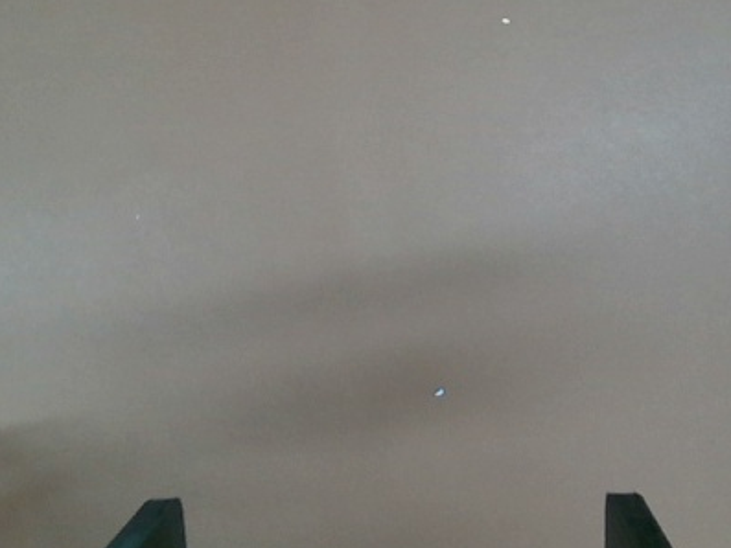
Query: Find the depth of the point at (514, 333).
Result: The range from the camera to the point at (514, 333) is 55.4 cm.
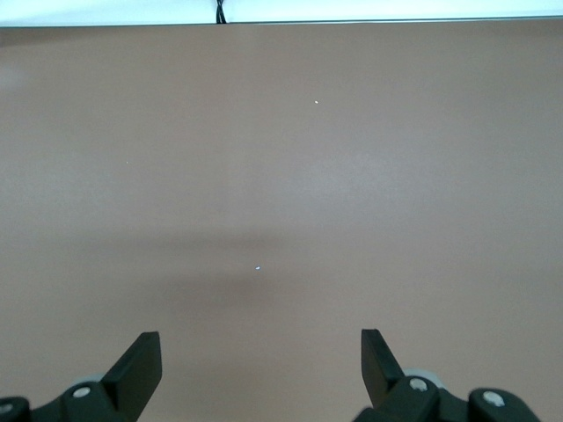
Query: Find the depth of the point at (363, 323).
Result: The range from the camera to the point at (363, 323) is 57.5 cm.
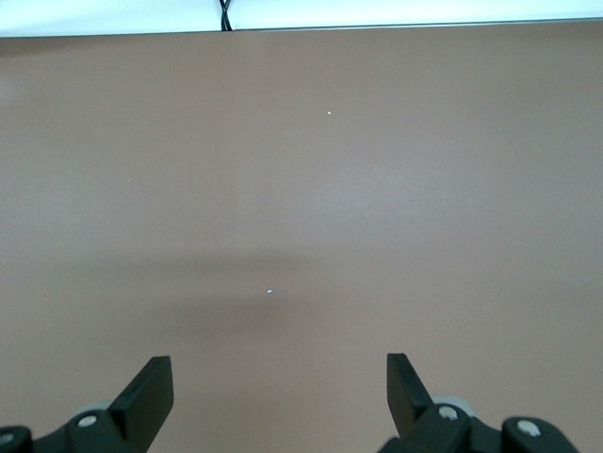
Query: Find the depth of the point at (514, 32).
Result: The range from the camera to the point at (514, 32) is 55.2 cm.
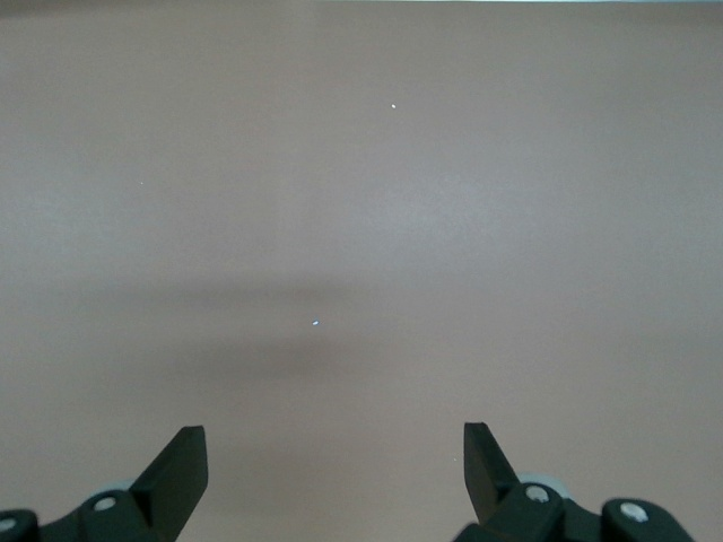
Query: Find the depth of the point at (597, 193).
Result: The range from the camera to the point at (597, 193) is 55.4 cm.
